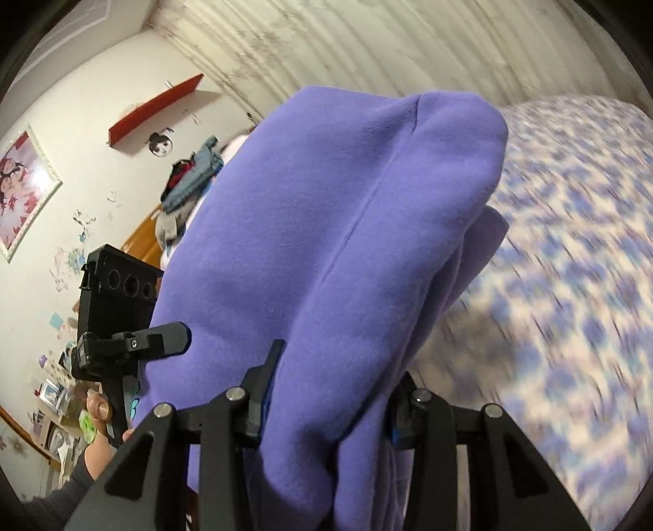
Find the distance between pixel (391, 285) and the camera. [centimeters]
7.5cm
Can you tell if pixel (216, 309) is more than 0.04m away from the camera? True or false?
true
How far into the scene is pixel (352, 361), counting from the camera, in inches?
2.9in
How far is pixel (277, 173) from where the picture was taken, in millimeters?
121mm
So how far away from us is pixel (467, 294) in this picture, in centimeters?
35.8cm
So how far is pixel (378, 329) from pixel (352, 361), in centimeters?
1.3cm
